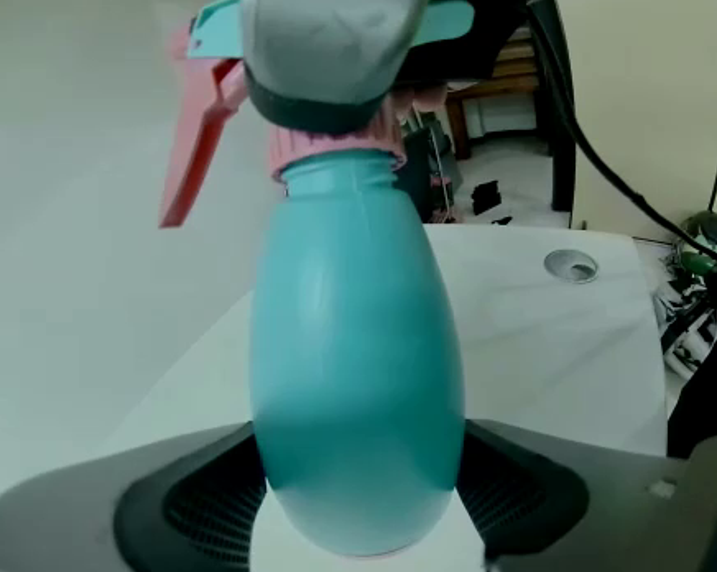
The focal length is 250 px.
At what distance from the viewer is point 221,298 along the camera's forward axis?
107.3 cm

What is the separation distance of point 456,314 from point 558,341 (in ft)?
0.338

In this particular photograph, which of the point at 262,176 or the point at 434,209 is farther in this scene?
the point at 434,209

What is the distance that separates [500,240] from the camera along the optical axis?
1.054ft

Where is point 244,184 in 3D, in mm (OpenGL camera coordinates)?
(-543, 488, -1092)

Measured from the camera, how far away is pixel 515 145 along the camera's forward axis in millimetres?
2983

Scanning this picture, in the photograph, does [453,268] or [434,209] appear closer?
[453,268]

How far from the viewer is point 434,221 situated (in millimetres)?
1742

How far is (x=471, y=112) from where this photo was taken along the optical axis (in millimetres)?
3002

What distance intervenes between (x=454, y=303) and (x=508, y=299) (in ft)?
0.194

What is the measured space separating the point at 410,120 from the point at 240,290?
188.7 centimetres

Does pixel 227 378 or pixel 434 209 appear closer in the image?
pixel 227 378

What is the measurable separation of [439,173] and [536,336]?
163.7 cm

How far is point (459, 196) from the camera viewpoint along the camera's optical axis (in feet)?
7.303

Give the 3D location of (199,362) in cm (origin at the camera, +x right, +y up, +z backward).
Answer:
(-26.0, -12.2, -35.5)

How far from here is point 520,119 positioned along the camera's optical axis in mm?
2843

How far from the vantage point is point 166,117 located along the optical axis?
0.767 m
